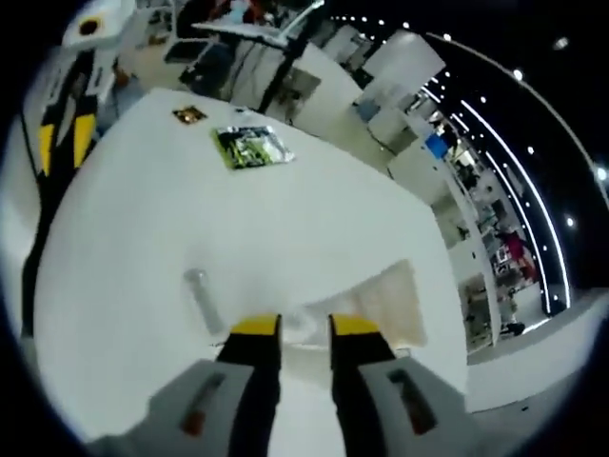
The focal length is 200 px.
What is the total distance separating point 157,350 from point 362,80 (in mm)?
4866

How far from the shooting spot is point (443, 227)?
130.70 inches

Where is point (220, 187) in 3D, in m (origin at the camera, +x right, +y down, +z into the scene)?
(-0.131, -0.060, 0.283)

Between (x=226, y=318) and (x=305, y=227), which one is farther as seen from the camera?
(x=305, y=227)

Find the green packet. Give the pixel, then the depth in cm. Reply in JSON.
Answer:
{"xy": [249, 145], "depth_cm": 36.0}

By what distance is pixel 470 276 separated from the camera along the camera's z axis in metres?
1.43

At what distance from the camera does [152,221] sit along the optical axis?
0.20 meters

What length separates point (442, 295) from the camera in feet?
1.73

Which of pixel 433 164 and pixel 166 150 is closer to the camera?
pixel 166 150

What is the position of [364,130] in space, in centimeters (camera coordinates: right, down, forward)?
(106.1, -170.8, 317.7)

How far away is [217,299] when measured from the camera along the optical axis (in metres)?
0.21

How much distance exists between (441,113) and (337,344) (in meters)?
5.90

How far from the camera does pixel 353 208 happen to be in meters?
0.45

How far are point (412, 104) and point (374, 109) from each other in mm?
811

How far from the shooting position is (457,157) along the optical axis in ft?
12.82

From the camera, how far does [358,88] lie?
1548 millimetres

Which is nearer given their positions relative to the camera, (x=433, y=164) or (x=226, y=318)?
(x=226, y=318)

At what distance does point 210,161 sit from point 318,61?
1924mm
